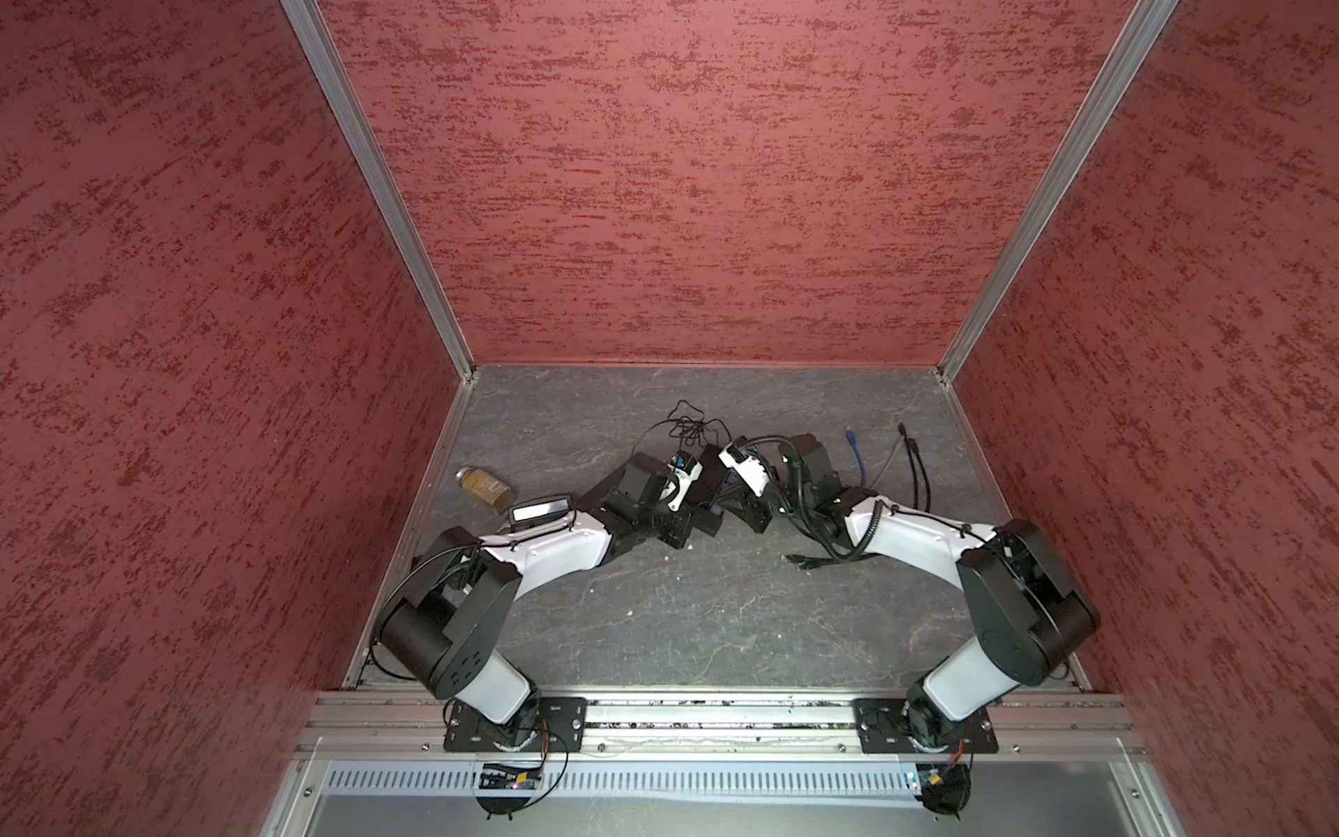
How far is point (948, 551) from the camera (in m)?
0.52
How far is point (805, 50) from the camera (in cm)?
76.0
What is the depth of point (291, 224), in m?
0.72
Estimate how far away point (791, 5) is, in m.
0.72
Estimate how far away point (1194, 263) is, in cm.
67.7
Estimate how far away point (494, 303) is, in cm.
113.2
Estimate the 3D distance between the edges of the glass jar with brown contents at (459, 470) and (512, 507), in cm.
13.4
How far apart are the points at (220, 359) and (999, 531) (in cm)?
90.1
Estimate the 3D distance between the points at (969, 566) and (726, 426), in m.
0.68
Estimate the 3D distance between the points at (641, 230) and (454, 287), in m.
0.44
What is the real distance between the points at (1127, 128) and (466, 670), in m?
1.16
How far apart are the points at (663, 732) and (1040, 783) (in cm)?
54.3
